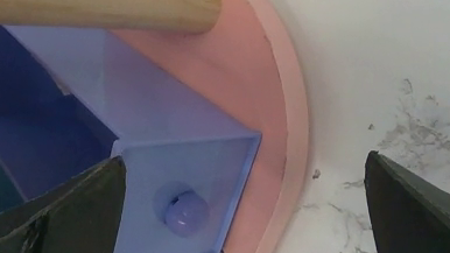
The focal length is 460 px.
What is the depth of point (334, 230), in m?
0.228
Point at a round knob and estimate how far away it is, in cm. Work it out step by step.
Position in the image: (187, 215)
Edges: (171, 229), (202, 199)
Size in pixels = sqrt((202 - 171)**2 + (229 - 199)**2) = 43 px
Actual size ~ 1.8 cm
Distance = focal length * actual size / size in pixels = 460 * 1.8 / 43 = 19.3 cm
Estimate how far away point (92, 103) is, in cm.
18.7
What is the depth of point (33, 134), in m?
0.290
